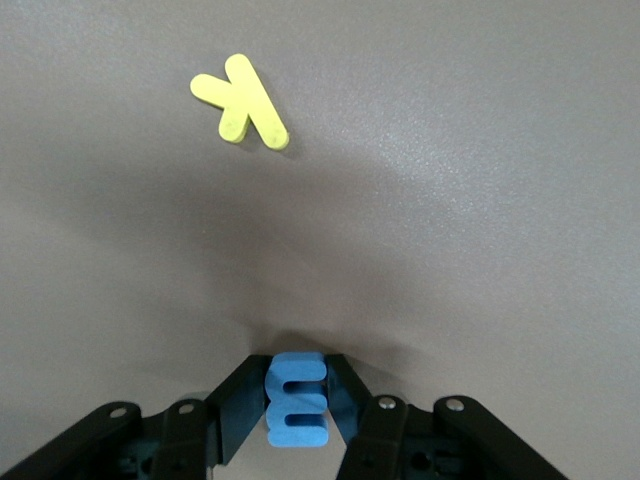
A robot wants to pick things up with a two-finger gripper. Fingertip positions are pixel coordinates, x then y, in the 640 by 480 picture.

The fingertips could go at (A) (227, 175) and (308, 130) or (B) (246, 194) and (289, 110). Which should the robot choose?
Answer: A

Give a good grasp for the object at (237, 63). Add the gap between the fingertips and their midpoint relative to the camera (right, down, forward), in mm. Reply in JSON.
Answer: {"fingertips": [[210, 29], [297, 182]], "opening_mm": 59, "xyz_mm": [-23, -46, 132]}

